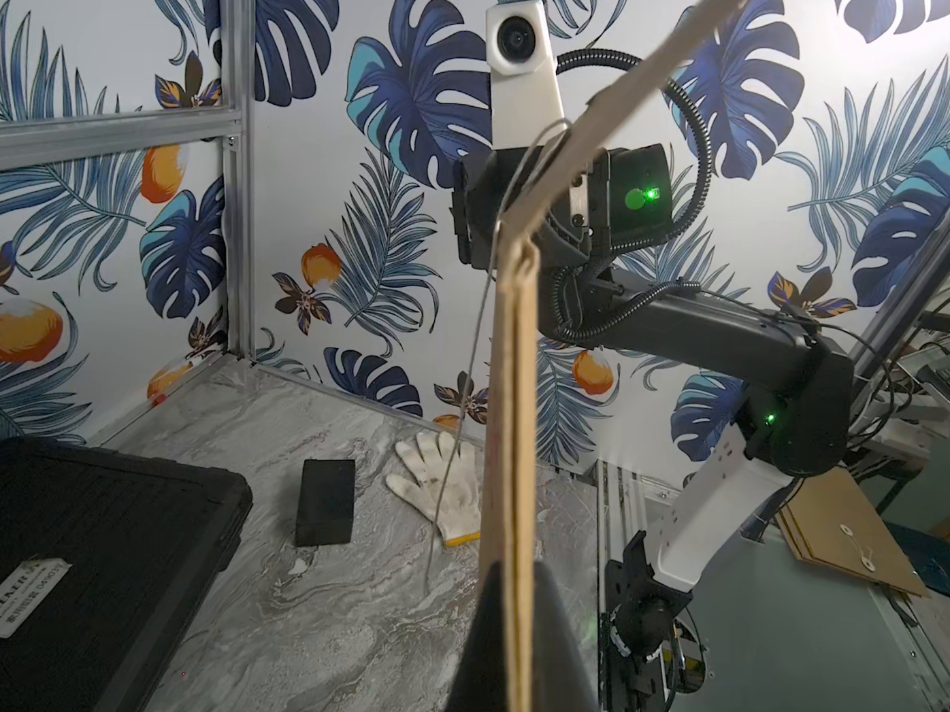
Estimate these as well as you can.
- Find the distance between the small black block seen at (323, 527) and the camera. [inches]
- 23.3 inches
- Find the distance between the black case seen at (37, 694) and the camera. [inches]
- 14.3 inches
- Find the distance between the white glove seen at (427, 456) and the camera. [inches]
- 30.6 inches
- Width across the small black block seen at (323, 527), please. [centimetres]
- 6.9 centimetres
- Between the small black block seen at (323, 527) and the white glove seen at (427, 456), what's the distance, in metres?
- 0.213 metres
